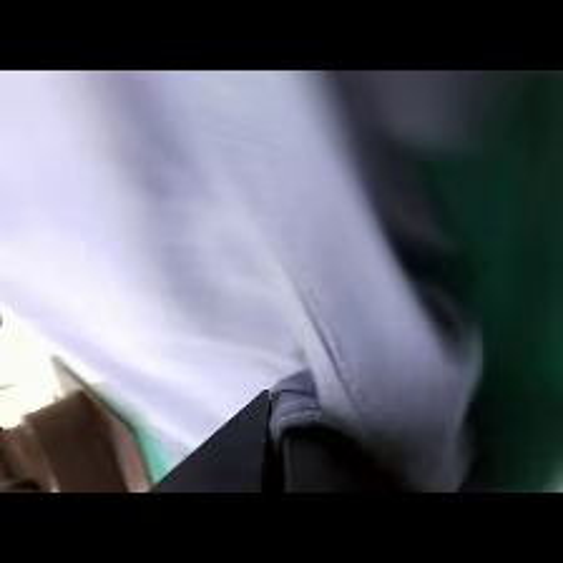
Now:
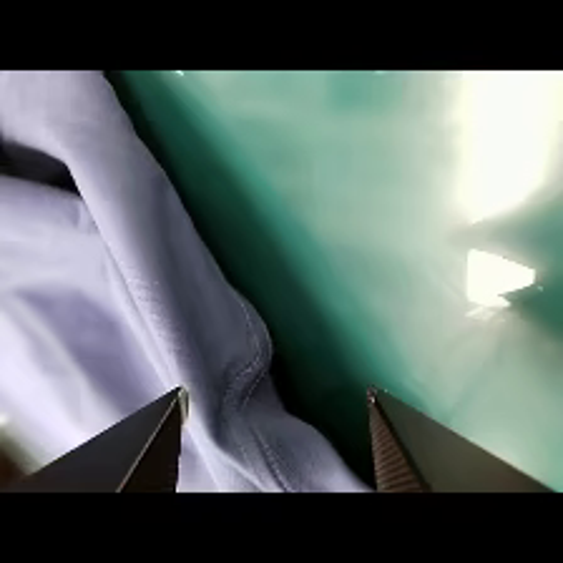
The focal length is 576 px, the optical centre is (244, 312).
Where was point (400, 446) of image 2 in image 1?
on the gripper
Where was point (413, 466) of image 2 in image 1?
on the gripper
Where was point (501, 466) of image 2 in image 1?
on the gripper
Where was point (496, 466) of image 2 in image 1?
on the gripper
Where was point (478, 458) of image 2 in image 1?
on the gripper
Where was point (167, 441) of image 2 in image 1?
on the gripper
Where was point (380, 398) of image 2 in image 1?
on the gripper
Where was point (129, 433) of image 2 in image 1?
on the gripper
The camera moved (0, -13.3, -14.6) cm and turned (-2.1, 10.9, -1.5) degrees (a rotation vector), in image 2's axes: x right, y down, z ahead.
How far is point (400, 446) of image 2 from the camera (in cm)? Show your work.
In image 1: it moves with the camera, so can't triangulate
Depth by eye ≈ 13.2 cm
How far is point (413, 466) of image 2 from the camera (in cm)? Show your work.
In image 1: it moves with the camera, so can't triangulate
Depth by eye ≈ 12.5 cm
